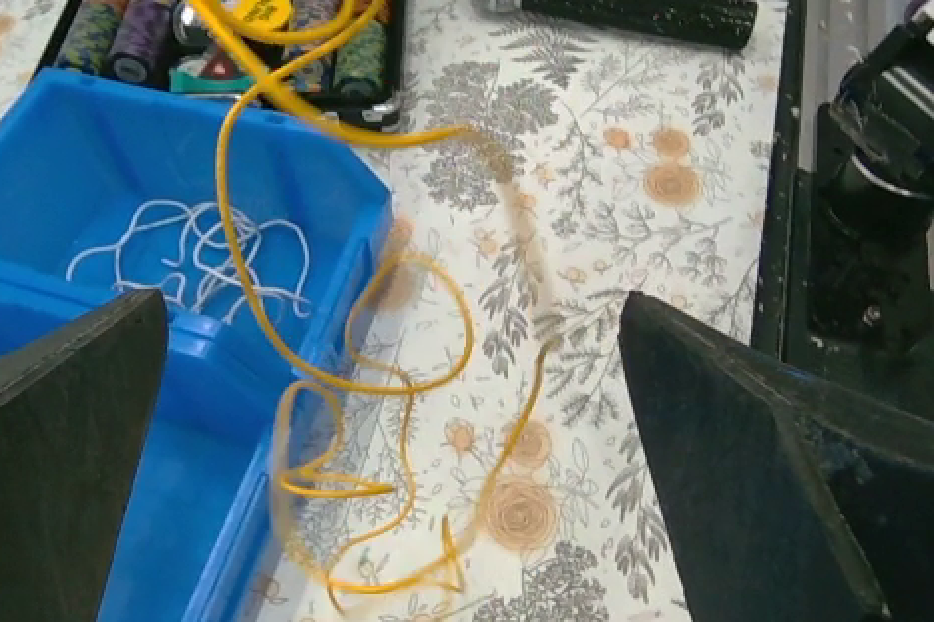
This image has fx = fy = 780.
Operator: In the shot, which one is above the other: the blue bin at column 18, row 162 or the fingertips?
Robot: The blue bin at column 18, row 162 appears above the fingertips in the shot.
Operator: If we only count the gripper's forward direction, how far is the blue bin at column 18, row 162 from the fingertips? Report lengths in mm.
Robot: Close to 256 mm.
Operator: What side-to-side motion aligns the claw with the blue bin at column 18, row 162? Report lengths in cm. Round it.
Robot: Should be 24 cm left.
